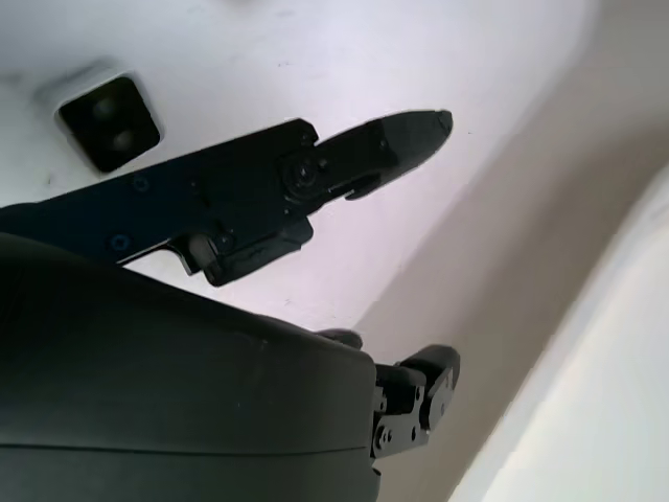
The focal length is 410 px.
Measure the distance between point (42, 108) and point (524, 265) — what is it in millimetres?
661

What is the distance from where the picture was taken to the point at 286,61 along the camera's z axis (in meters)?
0.282

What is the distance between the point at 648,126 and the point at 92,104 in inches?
32.84

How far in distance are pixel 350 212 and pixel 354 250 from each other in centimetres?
7.7

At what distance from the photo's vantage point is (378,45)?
0.347m

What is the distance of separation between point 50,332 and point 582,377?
2.126 feet

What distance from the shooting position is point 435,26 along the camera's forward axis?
394 millimetres

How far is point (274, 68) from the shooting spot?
0.277m

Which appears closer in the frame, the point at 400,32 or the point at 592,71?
the point at 400,32

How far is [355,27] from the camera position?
315 millimetres

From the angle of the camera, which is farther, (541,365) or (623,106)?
(623,106)

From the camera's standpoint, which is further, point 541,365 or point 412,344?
point 412,344

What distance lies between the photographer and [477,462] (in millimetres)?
476

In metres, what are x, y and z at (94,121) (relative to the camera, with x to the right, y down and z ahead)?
(-0.124, -0.065, 0.203)

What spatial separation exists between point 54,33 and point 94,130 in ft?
0.143

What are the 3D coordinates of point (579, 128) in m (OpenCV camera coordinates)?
(0.426, -0.223, 0.736)

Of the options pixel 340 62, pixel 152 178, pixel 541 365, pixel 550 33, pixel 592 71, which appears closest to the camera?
pixel 152 178

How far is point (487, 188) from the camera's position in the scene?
0.739 metres

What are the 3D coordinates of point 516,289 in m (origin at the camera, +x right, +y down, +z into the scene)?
(0.281, 0.060, 0.664)

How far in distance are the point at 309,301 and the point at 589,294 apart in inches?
13.85

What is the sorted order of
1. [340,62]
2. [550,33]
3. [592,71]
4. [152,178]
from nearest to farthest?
[152,178], [340,62], [550,33], [592,71]

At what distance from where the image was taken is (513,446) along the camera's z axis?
475 millimetres

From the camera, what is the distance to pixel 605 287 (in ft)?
1.667
